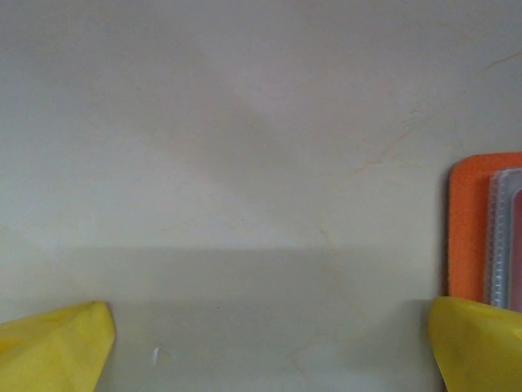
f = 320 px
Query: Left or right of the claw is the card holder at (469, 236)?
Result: Relative to my fingers, the card holder at (469, 236) is on my right.
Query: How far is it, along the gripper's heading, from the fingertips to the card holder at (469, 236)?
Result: Moving straight along its axis, the tool tip reaches the level of the card holder at (469, 236) after 1.0 cm.
